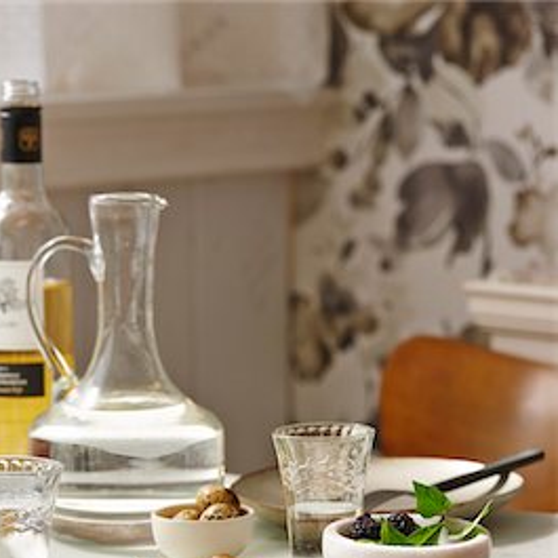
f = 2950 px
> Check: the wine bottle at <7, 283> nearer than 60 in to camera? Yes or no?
No.
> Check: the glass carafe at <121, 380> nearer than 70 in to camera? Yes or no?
No.
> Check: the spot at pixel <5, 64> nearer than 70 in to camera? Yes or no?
No.
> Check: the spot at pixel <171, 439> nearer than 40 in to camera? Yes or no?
No.
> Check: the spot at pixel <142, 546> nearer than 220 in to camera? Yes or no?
Yes.
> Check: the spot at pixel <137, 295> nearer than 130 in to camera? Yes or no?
Yes.
